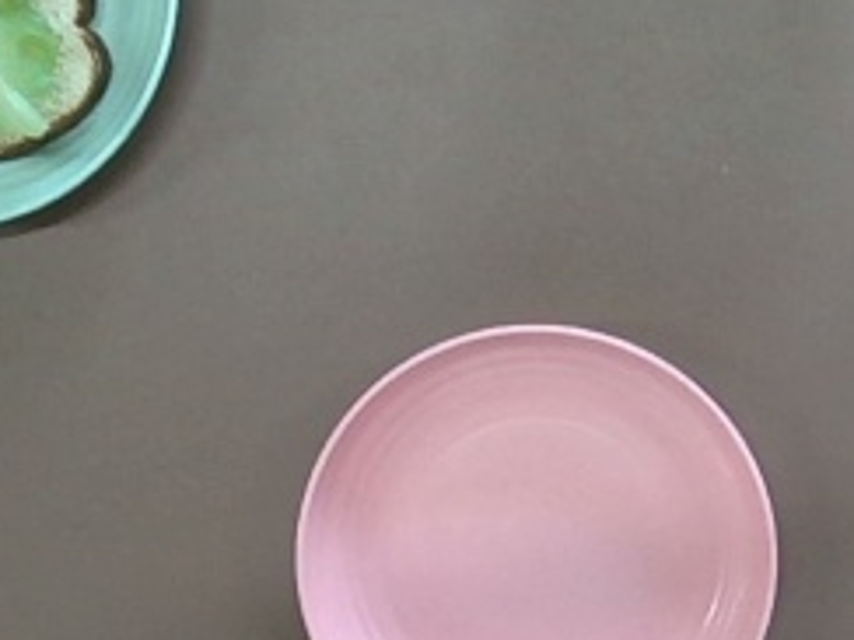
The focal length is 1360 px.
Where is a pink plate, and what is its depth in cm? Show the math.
Pixel: (537, 522)
Edges: (299, 559), (775, 559)
Span in pixels = 775 - 299 = 476 px
True span ~ 19.6 cm
Depth = focal length * true span / span in pixels = 1360 * 19.6 / 476 = 56.0 cm
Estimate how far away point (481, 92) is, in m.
0.555
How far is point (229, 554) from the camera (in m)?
0.584
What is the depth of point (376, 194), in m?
0.562
